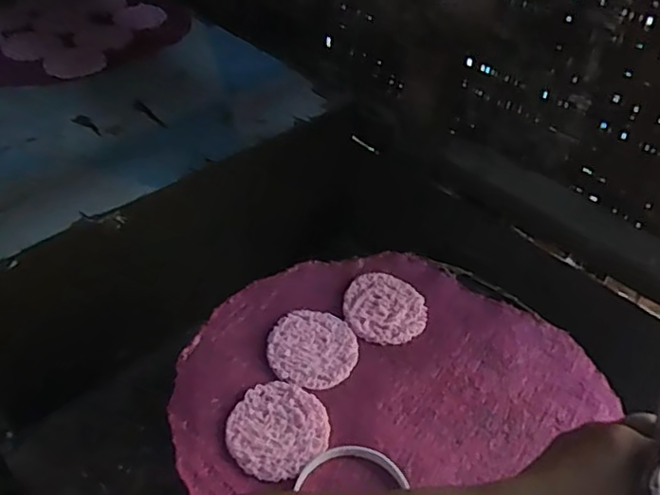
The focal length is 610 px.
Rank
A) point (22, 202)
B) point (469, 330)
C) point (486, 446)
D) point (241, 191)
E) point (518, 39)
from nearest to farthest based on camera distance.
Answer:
point (486, 446), point (469, 330), point (22, 202), point (241, 191), point (518, 39)

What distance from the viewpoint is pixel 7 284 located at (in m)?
0.589

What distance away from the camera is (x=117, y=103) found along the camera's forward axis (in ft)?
2.536

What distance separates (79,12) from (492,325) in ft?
2.674

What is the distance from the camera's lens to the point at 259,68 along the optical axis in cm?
87.6

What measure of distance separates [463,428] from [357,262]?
195mm

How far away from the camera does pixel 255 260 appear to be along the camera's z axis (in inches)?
33.97

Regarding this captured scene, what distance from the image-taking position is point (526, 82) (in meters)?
0.862

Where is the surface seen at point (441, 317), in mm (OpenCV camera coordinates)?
(106, 67, 583)

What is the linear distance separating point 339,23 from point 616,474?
90.8 centimetres

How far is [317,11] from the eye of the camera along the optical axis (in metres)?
1.087

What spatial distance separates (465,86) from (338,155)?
22.7 centimetres

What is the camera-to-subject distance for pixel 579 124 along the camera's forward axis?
2.709ft

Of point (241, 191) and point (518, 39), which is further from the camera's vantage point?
point (518, 39)

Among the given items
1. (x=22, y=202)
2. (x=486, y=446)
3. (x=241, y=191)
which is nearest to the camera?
(x=486, y=446)

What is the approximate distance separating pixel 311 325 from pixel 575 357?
0.782 feet

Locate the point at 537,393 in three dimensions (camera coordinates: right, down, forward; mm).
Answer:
(178, 125, 524)

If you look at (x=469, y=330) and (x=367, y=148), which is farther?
(x=367, y=148)

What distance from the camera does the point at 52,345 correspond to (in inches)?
28.39

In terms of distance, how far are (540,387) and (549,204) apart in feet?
1.400

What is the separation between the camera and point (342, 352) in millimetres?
544

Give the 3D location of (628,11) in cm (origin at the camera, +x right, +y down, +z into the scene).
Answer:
(35.2, -27.8, 72.0)

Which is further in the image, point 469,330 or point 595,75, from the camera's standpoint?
point 595,75
